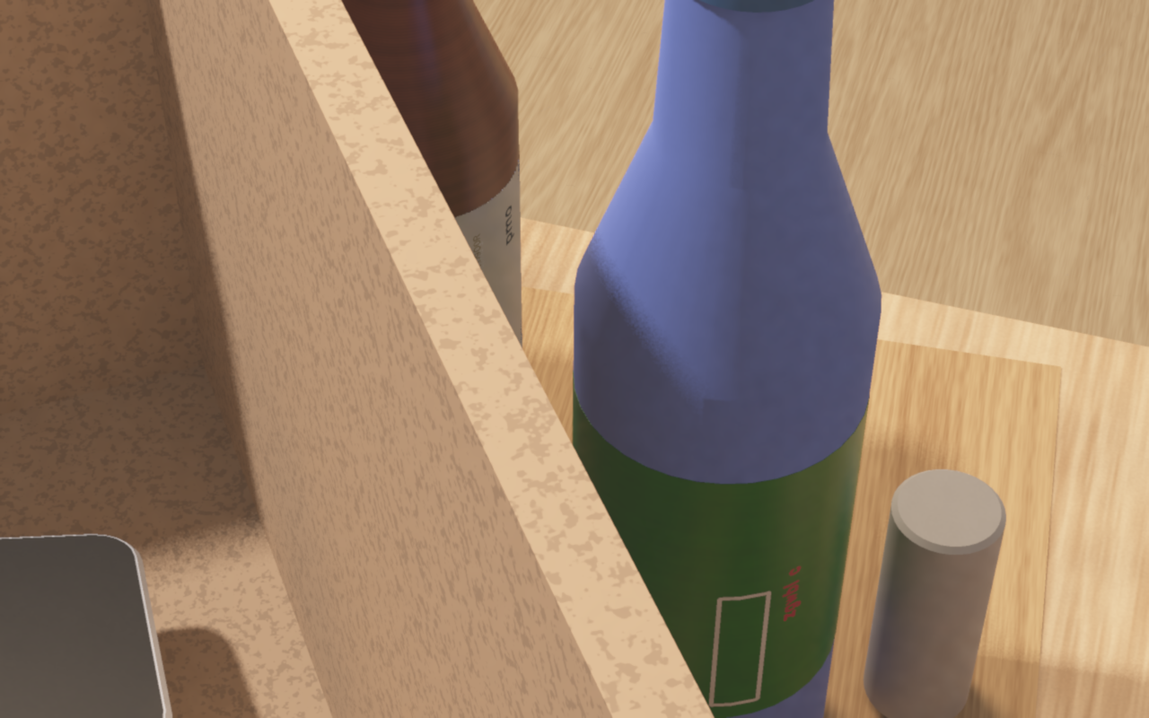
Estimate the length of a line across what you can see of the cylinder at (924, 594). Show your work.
Real size: about 2.5 cm
Opposite edges: (878, 586), (988, 605)
Size in pixels = sqrt((988 - 878)^2 + (605 - 586)^2) = 112 px
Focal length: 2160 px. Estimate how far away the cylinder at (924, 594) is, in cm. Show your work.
Depth = focal length * real size / size in pixels = 2160 * 2.5 / 112 = 48.2 cm
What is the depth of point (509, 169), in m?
0.50
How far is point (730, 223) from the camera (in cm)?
38.6
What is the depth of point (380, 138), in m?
0.32
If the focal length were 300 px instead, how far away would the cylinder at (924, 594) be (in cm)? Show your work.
Depth = focal length * real size / size in pixels = 300 * 2.5 / 112 = 6.7 cm
